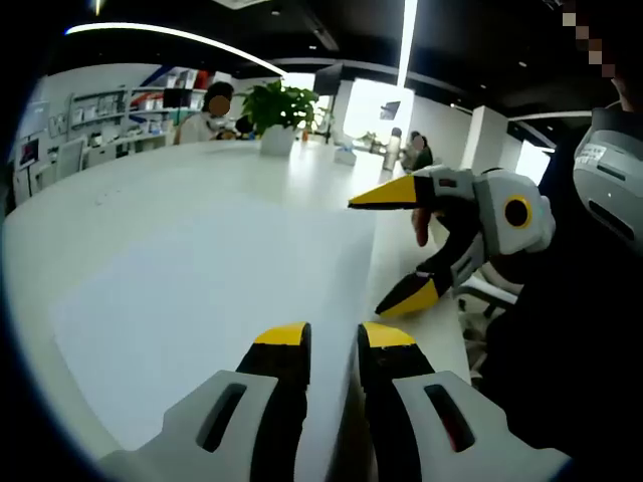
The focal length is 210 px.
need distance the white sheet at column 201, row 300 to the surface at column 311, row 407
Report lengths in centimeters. 10.0 centimeters.
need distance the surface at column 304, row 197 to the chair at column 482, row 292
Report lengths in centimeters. 44.9 centimeters.
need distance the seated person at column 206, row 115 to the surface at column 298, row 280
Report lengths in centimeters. 162.7 centimeters.
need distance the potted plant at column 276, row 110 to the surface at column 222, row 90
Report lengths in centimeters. 94.6 centimeters.
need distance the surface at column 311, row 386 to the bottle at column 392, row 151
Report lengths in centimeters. 104.6 centimeters.
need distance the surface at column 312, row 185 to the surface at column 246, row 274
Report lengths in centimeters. 36.3 centimeters.
